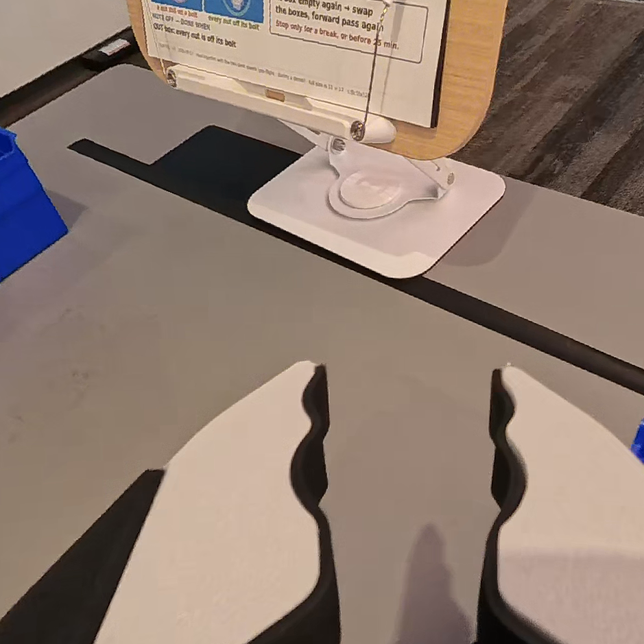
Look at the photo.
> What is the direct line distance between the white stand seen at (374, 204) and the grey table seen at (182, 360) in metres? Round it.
Approximately 0.23 meters
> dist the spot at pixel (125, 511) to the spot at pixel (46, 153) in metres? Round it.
Approximately 0.80 meters
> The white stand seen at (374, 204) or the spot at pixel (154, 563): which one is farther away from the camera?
The white stand seen at (374, 204)
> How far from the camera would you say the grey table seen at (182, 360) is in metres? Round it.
Approximately 0.48 meters
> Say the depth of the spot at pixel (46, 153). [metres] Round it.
Approximately 0.80 meters
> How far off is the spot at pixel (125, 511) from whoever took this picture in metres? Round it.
Approximately 0.09 meters
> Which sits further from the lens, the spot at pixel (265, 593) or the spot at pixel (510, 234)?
The spot at pixel (510, 234)
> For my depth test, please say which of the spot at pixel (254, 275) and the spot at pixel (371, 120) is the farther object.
The spot at pixel (254, 275)
